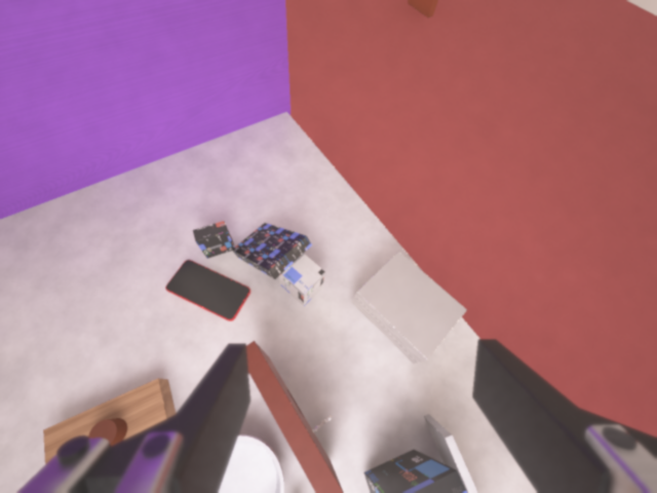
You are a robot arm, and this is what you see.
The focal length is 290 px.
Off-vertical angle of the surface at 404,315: 90°
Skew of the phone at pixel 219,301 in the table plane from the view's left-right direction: 24°
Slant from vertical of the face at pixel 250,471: 90°
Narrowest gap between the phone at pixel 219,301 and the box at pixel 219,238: 0.7 inches
